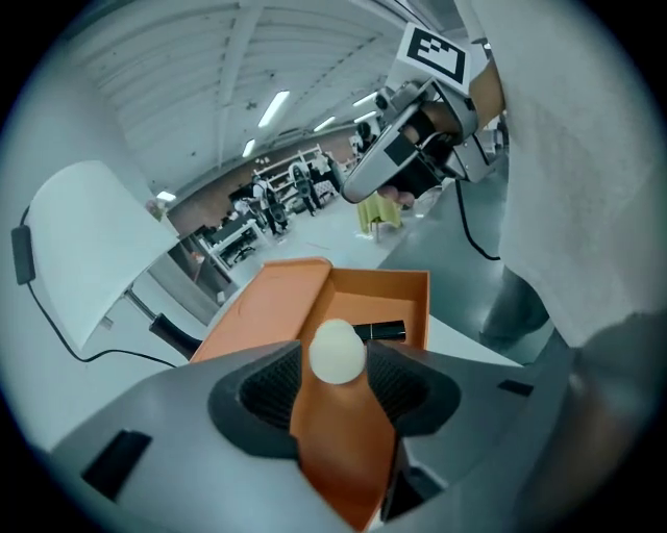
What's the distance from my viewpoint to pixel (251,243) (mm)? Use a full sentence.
The camera is separated from pixel (251,243) by 3883 mm.
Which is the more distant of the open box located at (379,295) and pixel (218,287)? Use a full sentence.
Out of the open box located at (379,295) and pixel (218,287), the one further from the camera is pixel (218,287).
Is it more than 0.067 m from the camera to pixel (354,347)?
yes
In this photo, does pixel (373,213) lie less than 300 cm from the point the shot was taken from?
yes
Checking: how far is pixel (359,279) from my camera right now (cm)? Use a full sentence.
Pixel (359,279) appears at a camera distance of 21.2 cm.
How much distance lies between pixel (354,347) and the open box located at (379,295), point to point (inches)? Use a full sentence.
Pixel (354,347) and the open box located at (379,295) sit about 5.0 in from each other.
